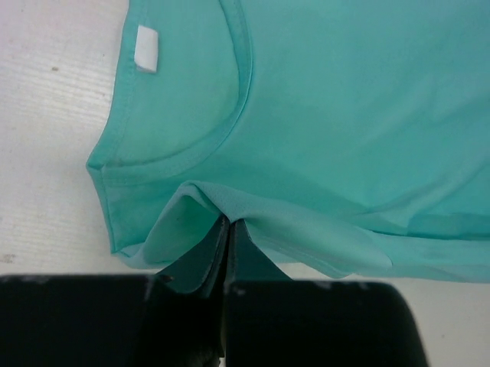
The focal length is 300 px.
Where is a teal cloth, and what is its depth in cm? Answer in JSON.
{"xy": [327, 122], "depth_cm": 25.6}
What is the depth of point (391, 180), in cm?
28.7
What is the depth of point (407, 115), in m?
0.28
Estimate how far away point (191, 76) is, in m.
0.22
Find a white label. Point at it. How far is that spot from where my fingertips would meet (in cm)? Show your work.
Where the fingertips would meet: at (233, 221), depth ≈ 14.9 cm
White label: at (147, 38), depth ≈ 20.7 cm
Ahead = object depth − fingertip depth = 20.7 − 14.9 = 5.8 cm
Right of the fingertips ≈ -6.1 cm
Down from the fingertips ≈ -12.0 cm
Distance = √(ahead² + right² + down²) = √(5.8² + (-6.1)² + (-12.0)²) = 14.7 cm
